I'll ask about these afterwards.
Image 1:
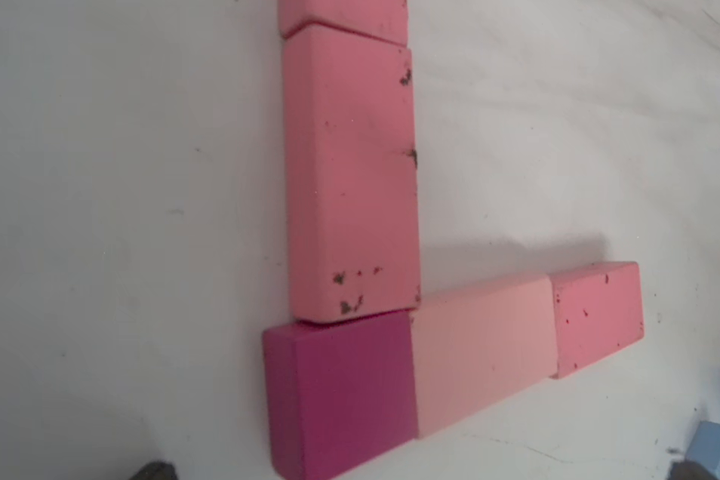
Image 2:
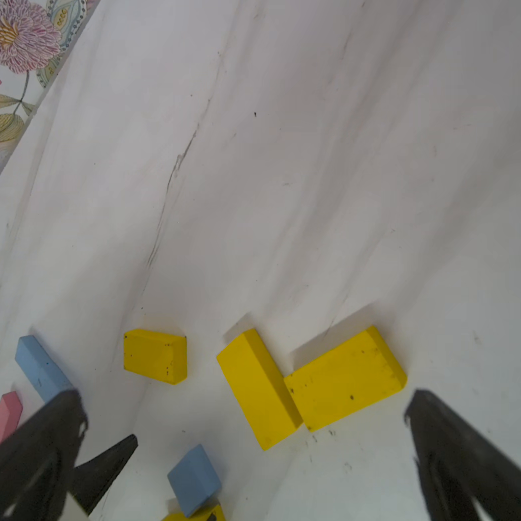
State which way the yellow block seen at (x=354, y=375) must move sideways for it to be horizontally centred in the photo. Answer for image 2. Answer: Left
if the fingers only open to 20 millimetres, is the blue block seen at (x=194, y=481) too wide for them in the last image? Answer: Yes
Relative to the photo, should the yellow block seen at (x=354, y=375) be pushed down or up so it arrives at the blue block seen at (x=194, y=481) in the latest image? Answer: Down
